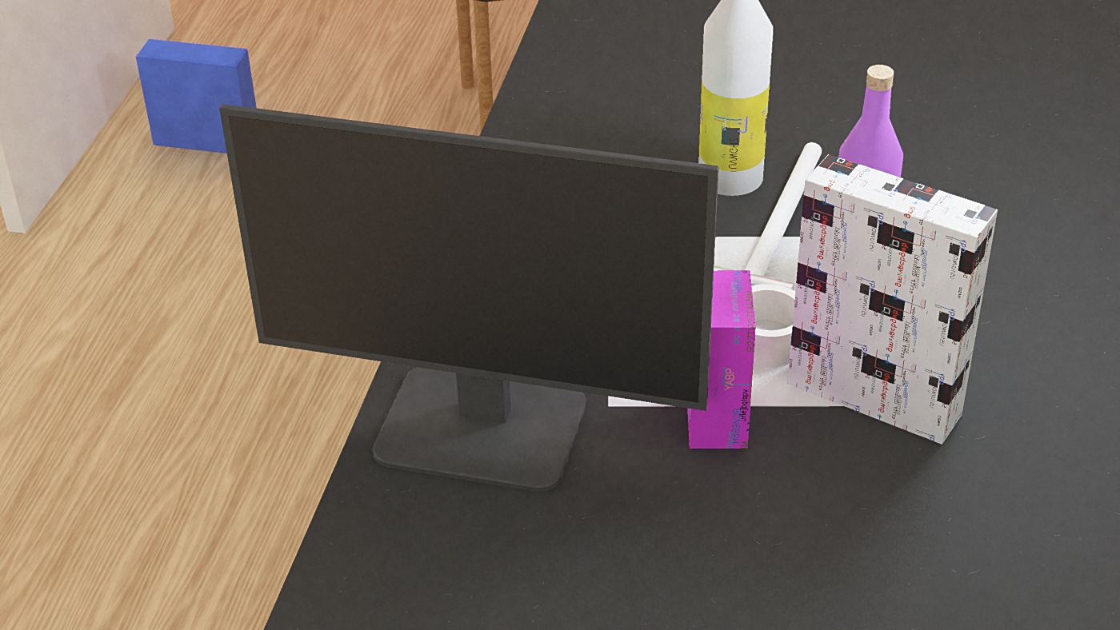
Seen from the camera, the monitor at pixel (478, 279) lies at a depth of 1.9 m.
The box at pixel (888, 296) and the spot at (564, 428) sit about 0.4 m from each other.
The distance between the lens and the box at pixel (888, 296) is 1.9 m.
